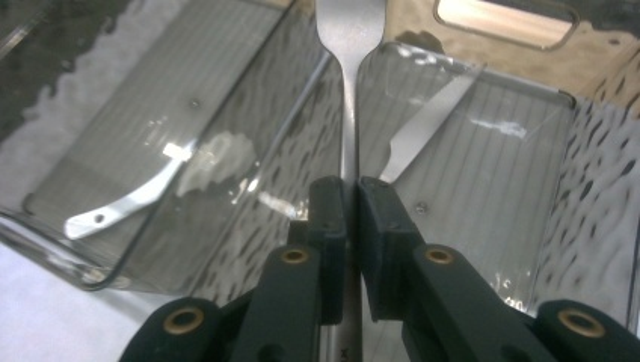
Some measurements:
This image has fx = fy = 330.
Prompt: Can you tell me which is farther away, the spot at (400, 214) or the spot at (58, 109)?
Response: the spot at (58, 109)

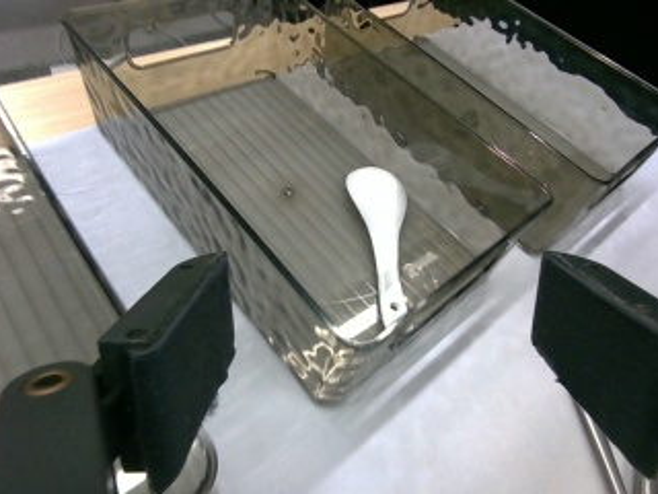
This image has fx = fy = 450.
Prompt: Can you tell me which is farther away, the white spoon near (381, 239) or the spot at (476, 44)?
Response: the spot at (476, 44)

